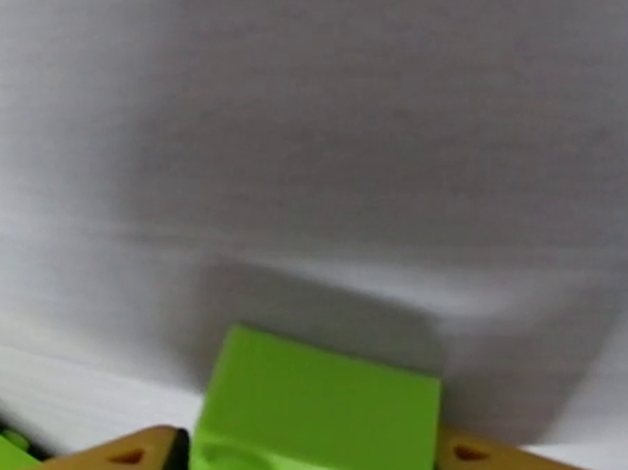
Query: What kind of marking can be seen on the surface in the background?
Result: It has faint, roughly horizontal streaks, like a wood grain.
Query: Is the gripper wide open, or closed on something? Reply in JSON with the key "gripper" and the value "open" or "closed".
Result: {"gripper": "closed"}
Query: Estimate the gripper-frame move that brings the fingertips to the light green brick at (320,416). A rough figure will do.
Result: Shift 1 mm left, 22 mm up and 8 mm back.
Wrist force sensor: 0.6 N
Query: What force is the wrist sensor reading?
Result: The wrist force sensor reads 0.6 N.
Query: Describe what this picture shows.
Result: A close, blurry view of a bright green block between two orange gripper fingers over a pale greyish surface, with part of another green object in the bottom left corner.
